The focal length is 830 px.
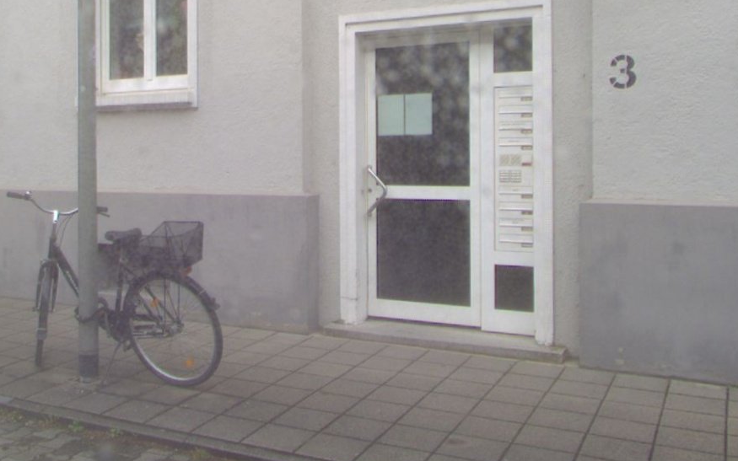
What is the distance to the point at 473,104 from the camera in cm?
618

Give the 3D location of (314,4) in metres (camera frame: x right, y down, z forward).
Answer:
(-0.42, -1.69, 6.37)

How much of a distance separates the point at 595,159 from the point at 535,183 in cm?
47

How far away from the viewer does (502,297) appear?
244 inches

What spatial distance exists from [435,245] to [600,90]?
63.8 inches

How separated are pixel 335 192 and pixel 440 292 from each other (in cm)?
106

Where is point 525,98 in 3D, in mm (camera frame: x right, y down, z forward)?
(1081, -909, 6048)

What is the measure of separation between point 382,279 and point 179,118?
211 centimetres

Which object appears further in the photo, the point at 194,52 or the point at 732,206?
the point at 194,52

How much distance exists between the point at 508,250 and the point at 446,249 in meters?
0.44

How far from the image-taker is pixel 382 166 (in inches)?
254

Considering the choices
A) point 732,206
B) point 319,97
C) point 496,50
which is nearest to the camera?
point 732,206

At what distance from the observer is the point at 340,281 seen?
21.1 ft

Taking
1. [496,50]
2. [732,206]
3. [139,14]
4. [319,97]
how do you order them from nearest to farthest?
[732,206]
[496,50]
[319,97]
[139,14]

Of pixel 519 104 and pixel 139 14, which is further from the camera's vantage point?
pixel 139 14

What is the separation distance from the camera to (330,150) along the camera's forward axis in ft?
21.1

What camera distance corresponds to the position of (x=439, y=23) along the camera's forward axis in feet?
19.8

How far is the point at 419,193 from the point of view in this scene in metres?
6.37

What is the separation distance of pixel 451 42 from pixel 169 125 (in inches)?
94.6

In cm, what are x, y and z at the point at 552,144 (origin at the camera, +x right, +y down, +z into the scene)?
(120, -56, 580)

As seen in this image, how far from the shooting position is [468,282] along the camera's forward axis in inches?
248

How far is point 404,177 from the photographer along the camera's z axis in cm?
641
